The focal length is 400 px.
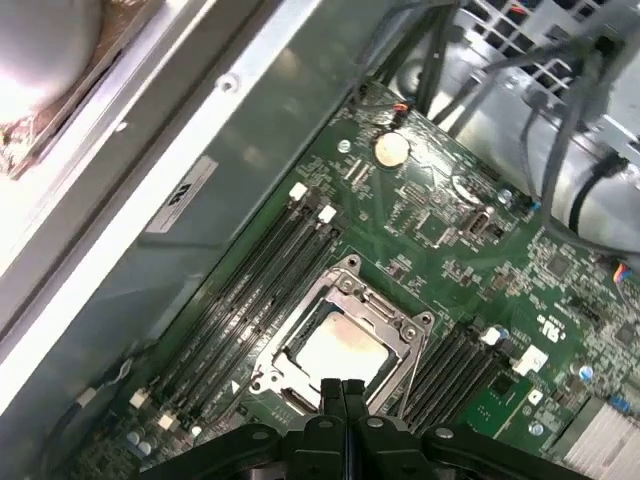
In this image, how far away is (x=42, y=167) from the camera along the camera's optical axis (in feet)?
0.864

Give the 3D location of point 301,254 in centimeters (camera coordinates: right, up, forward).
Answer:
(-0.9, -0.6, 23.4)

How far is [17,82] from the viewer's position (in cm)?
22.9

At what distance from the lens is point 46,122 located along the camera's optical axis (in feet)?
0.834

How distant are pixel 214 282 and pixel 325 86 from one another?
0.127m

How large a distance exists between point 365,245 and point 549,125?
0.143 m

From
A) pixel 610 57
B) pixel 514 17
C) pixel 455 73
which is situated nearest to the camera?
pixel 610 57

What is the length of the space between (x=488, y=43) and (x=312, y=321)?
0.201m

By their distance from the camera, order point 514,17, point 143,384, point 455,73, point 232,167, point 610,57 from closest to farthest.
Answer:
point 232,167, point 610,57, point 514,17, point 143,384, point 455,73

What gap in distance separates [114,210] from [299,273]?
0.151 meters

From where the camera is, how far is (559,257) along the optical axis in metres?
0.236

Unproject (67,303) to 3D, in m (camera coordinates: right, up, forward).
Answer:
(-0.057, -0.013, 0.089)

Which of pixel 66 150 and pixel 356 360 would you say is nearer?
pixel 356 360

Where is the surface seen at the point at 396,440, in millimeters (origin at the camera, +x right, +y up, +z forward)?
(21, -51, 103)

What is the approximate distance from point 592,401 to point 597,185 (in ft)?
0.436

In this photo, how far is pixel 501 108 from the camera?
0.252 meters

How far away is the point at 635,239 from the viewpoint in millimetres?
250

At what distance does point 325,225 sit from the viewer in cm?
23.0

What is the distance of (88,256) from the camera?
0.089 metres

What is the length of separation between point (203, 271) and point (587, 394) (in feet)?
0.785

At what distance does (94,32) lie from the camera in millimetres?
247

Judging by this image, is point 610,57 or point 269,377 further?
point 269,377

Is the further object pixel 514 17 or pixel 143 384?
pixel 143 384
